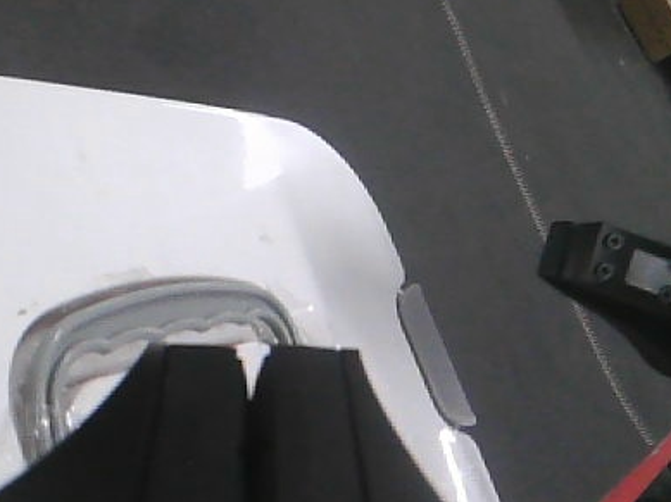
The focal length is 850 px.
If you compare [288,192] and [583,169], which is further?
[583,169]

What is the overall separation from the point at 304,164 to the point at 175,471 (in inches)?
11.66

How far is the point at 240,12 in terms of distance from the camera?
0.701m

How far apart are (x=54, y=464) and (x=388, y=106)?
32.08 inches

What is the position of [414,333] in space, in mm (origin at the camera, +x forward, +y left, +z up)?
(377, -34, -36)

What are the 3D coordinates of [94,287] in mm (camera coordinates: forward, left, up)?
(240, 70, -11)

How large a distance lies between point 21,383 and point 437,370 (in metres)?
0.212

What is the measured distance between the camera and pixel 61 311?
0.227 meters

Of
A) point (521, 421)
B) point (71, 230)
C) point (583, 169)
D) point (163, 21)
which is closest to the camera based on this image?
point (71, 230)

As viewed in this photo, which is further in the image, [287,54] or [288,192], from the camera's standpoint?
[287,54]

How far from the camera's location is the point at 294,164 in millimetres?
364

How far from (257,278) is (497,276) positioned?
634mm

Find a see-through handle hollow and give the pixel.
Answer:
(71, 347)

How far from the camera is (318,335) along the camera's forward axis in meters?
0.326

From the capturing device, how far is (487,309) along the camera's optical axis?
0.843 meters

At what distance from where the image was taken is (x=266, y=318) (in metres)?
0.297

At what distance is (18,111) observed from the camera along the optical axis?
0.856ft

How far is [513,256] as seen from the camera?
38.03 inches
